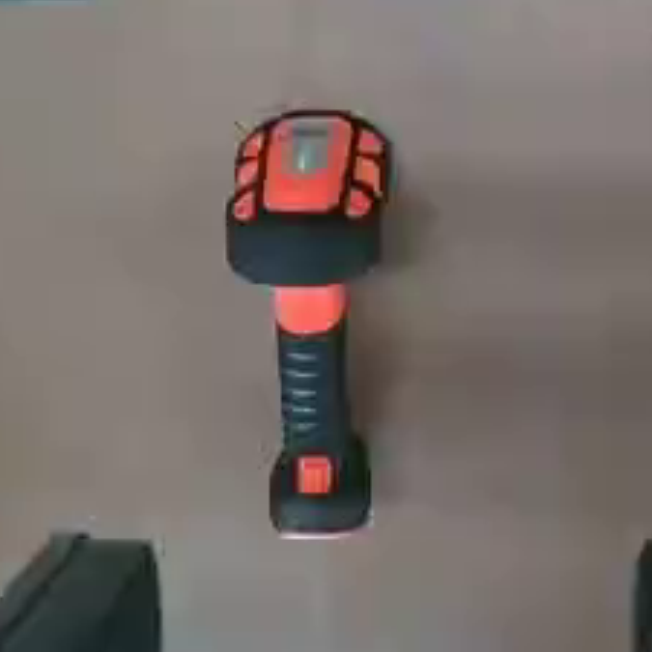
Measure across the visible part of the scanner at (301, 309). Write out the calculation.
Physical span ≈ 20.1 cm
Edge pixels: (287, 537), (315, 112)
Span in pixels = √((315 − 287)² + (537 − 112)²) = 426 px
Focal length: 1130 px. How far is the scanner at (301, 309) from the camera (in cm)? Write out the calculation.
Distance from the camera = focal length × physical span ÷ span in pixels = 1130 × 20.1 ÷ 426 = 53.3 cm
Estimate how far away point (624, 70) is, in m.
0.554
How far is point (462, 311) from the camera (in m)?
0.576
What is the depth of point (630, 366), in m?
0.578
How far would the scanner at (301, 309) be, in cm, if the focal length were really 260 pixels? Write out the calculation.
Distance from the camera = focal length × physical span ÷ span in pixels = 260 × 20.1 ÷ 426 = 12.3 cm
